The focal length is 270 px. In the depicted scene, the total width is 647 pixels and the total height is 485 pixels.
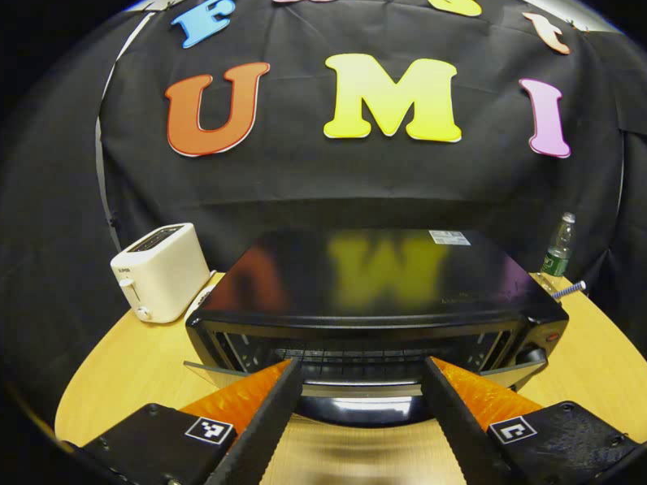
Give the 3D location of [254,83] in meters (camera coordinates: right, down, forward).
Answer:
(-0.196, -0.458, 0.525)

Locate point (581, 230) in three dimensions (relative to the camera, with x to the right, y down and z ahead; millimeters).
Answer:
(785, -70, 502)

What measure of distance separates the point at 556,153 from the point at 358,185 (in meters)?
0.57

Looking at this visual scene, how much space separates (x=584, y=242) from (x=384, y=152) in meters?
0.72

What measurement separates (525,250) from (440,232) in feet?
1.60

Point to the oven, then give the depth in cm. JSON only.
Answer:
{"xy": [377, 291], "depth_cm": 19.8}

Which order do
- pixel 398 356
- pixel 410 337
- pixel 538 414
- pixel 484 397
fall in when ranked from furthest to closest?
pixel 398 356 > pixel 410 337 > pixel 484 397 > pixel 538 414

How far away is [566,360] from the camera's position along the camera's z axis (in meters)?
0.23

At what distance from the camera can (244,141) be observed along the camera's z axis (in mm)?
575

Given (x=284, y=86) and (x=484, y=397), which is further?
(x=284, y=86)

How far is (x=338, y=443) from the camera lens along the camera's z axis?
20.6 cm

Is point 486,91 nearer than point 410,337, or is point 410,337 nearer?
point 410,337

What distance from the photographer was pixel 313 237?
321 millimetres

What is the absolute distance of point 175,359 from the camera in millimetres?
339

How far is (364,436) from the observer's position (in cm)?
21.0

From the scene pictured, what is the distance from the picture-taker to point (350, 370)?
27.0cm

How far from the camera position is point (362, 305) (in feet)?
0.60

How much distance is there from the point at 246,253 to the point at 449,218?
0.50 meters
